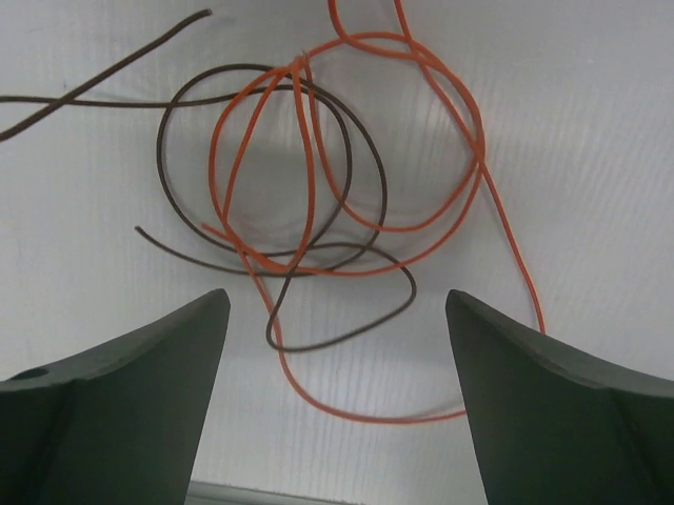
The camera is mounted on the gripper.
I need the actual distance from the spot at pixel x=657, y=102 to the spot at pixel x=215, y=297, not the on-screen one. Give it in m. That's roughly 0.165 m.
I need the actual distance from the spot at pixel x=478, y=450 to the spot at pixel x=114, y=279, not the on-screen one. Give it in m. That's roughly 0.157 m.
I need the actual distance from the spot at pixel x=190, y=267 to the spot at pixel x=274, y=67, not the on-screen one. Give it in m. That's roughly 0.086 m.
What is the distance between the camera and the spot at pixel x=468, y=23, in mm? It's 134 mm away.
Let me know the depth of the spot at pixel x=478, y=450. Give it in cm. About 11.9 cm.
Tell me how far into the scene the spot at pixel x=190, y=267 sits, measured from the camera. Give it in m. The depth is 0.172 m.
